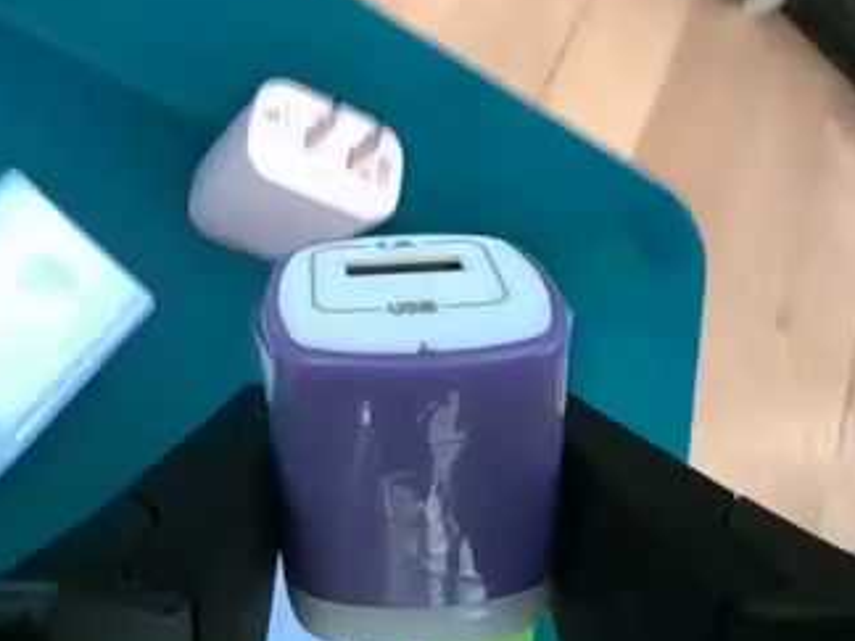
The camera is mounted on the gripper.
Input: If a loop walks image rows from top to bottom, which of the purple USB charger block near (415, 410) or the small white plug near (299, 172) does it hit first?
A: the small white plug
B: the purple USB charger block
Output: A
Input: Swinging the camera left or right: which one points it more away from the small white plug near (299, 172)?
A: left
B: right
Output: B
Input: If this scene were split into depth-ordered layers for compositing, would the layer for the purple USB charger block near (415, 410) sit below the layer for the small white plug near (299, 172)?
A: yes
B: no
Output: B
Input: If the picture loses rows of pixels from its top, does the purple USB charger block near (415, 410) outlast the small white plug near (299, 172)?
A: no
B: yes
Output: B
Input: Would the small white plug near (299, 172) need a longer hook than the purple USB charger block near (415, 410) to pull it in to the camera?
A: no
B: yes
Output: B
